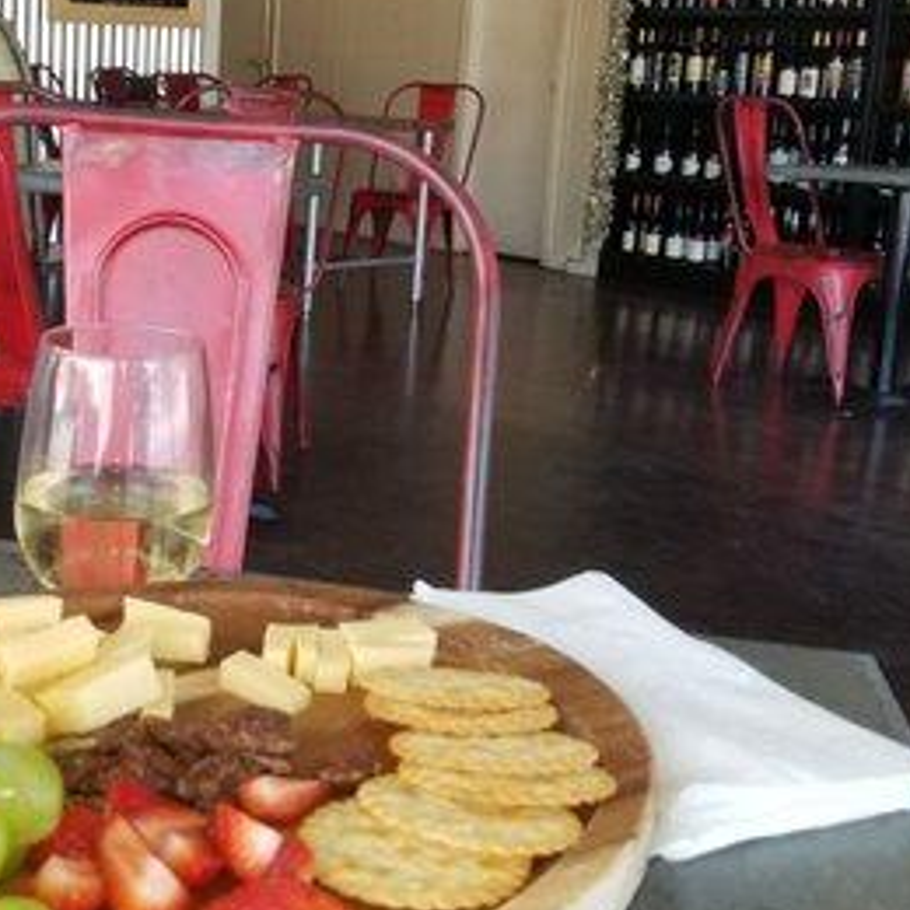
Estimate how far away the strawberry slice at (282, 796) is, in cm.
59.6
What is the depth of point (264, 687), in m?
0.706
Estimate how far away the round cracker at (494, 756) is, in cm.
64.2
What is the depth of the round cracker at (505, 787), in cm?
61.2
